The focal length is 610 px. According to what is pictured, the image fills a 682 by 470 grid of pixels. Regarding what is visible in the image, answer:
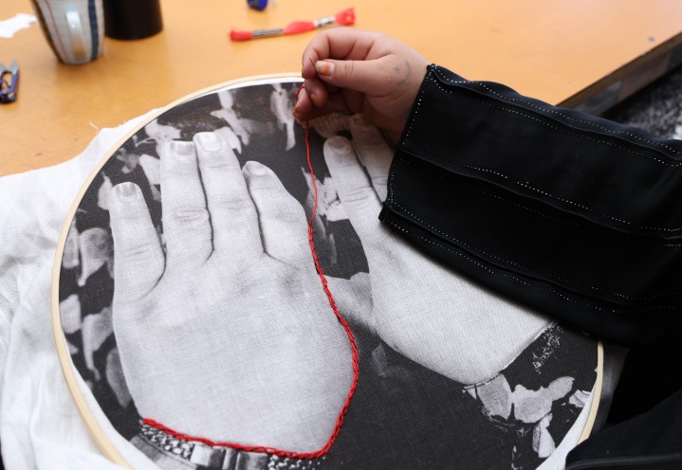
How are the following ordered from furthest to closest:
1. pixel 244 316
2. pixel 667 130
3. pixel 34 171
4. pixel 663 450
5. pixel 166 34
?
pixel 667 130
pixel 166 34
pixel 34 171
pixel 244 316
pixel 663 450

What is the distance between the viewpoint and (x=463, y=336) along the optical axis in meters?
0.59

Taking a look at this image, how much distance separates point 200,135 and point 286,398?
0.34 metres

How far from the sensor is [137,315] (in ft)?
1.81

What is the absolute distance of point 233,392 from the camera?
52 cm

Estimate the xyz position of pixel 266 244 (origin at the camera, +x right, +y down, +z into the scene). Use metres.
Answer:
(-0.08, 0.01, 0.63)

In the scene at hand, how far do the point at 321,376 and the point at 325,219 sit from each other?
0.19 metres

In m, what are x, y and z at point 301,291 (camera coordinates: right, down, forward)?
(-0.04, 0.06, 0.60)

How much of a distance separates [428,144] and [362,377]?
285 mm

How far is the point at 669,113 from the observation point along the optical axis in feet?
4.57

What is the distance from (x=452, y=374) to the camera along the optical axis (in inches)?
22.1

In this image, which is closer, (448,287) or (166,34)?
(448,287)

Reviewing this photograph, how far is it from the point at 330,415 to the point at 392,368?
0.08 meters

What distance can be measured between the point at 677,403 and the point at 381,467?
247 millimetres

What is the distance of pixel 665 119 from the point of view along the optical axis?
1.37 meters

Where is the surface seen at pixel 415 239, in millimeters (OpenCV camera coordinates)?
(81, 5, 657)

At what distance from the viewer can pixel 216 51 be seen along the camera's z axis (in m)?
1.00

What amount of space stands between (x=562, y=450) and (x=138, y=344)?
0.38 meters

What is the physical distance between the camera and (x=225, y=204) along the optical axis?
0.65m

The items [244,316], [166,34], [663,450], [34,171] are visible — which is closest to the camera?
[663,450]

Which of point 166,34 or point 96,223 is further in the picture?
point 166,34

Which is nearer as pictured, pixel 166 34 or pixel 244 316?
pixel 244 316

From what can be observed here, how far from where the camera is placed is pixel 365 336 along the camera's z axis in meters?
0.58
